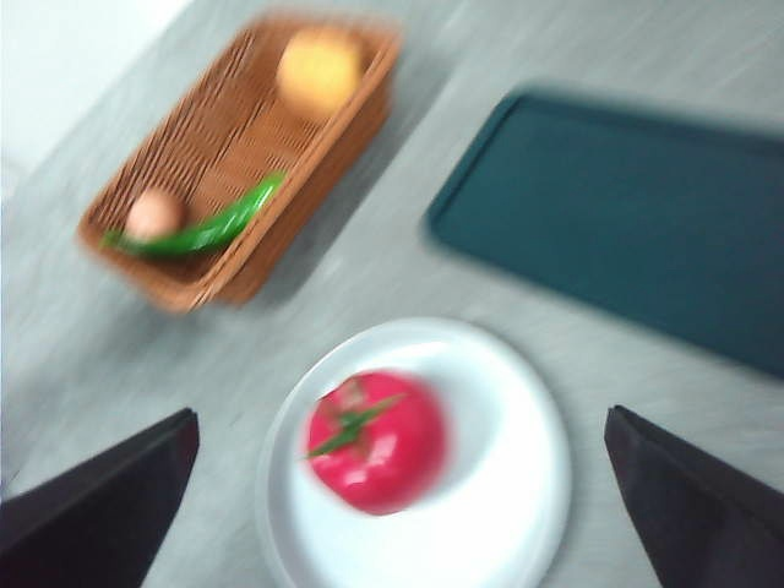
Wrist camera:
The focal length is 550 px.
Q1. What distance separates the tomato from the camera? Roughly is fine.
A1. About 294 millimeters.

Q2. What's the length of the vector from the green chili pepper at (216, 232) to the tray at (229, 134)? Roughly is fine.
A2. About 140 millimeters.

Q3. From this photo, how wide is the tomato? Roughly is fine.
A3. About 74 millimeters.

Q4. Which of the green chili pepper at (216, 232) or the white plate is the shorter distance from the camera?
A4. The white plate.

